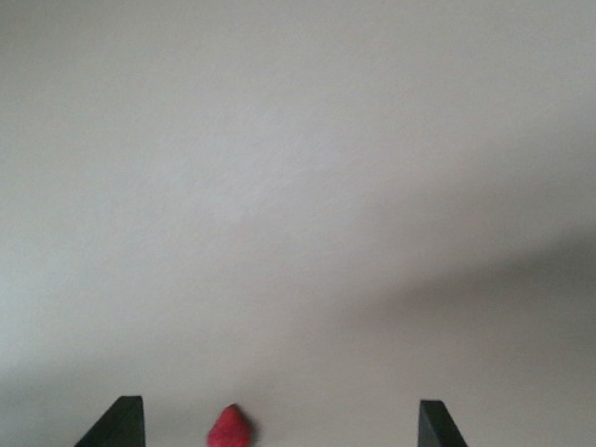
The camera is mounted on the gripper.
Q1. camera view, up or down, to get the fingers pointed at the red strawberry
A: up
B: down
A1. B

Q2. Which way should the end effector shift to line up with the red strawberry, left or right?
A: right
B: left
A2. B

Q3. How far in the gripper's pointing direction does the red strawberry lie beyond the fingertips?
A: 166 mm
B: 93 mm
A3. A

